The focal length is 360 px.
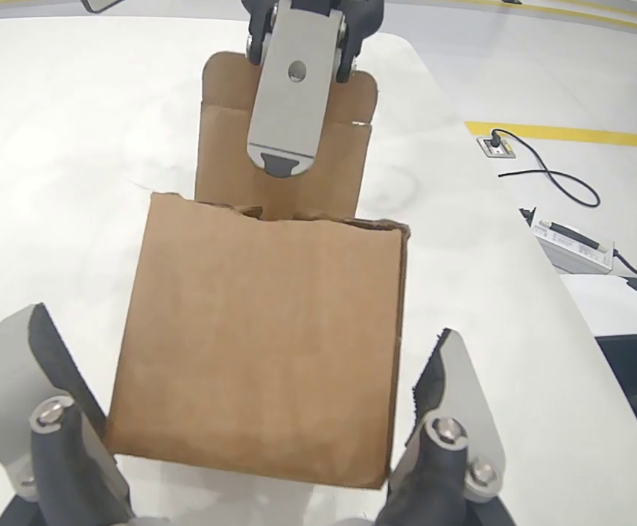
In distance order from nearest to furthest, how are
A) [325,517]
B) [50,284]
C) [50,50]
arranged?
[325,517], [50,284], [50,50]

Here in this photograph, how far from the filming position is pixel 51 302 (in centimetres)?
18.3

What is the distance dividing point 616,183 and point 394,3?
5.971 feet

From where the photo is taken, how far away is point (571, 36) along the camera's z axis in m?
2.610

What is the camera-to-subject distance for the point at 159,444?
0.085 metres

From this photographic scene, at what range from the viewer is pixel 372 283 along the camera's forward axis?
0.115m

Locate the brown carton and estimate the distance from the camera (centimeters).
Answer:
[261,339], 10.1 centimeters

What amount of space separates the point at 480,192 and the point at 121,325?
0.982ft

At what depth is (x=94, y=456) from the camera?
66 millimetres

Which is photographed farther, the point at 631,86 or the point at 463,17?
the point at 463,17

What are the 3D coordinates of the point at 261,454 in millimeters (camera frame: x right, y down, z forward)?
(-14, 51, 88)

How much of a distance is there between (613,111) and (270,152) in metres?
2.464

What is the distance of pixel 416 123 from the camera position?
38.7 centimetres

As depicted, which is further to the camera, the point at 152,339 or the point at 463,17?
the point at 463,17

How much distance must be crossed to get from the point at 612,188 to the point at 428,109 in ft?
4.956

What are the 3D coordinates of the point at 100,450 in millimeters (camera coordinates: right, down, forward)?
(-49, 42, 69)

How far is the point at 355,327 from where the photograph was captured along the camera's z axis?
108 mm

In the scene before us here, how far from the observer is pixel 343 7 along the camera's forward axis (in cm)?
13.0
